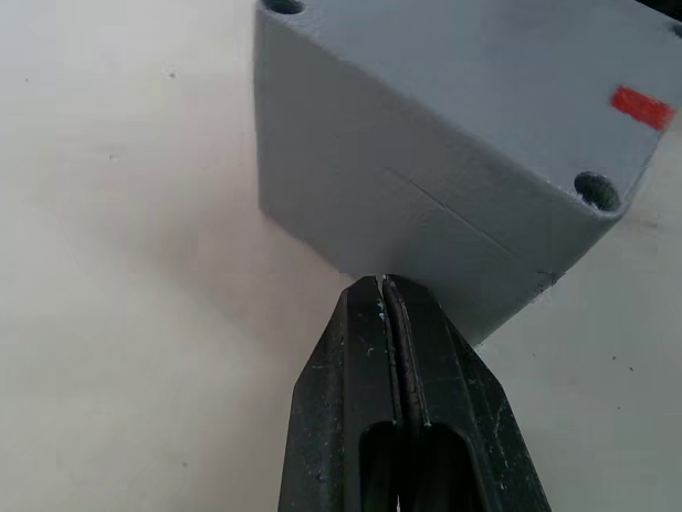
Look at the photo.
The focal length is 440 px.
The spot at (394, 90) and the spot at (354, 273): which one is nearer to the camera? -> the spot at (394, 90)
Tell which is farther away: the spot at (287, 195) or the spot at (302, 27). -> the spot at (287, 195)
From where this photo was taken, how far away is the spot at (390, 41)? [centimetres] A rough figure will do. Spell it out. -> seven centimetres
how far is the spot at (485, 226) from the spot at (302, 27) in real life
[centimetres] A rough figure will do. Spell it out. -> four centimetres
